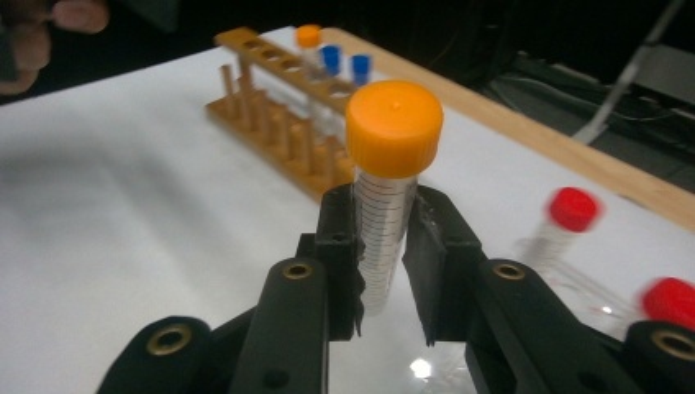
1. If the red cap located at x=669, y=296 were packed so it is in the same image column as the orange cap located at x=394, y=114, would that mean pushing it right?
no
2. If I push the red cap located at x=669, y=296 from its right side, will it move away from the centre or toward the centre of the photo?
toward the centre
3. Does the orange cap located at x=394, y=114 miss out on being the less distant of it and the red cap located at x=669, y=296 from the lens?
no
